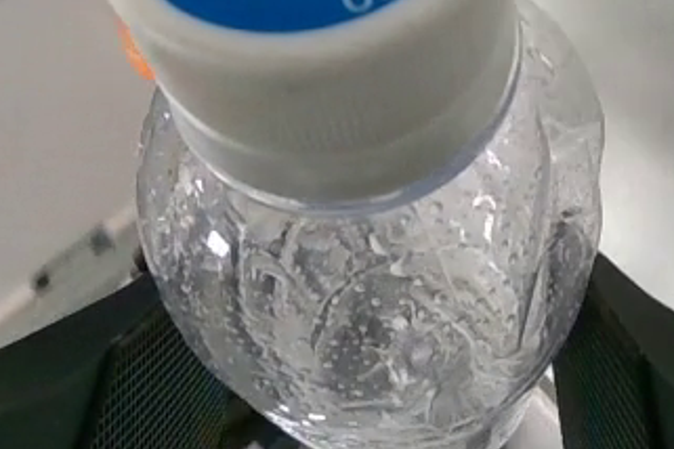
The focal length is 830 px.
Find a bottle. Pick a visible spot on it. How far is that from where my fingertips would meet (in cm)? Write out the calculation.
Where the fingertips would meet: at (398, 234), depth ≈ 14.9 cm
Bottle: at (370, 170), depth ≈ 7.4 cm
Ahead = object depth - fingertip depth = 7.4 - 14.9 = -7.5 cm
Right of the fingertips ≈ 0.1 cm
Down from the fingertips ≈ -1.4 cm
Total distance = √(ahead² + right² + down²) = √((-7.5)² + 0.1² + (-1.4)²) = 7.6 cm
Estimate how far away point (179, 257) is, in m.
0.09
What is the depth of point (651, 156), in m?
0.18
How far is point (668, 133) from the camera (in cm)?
17.2
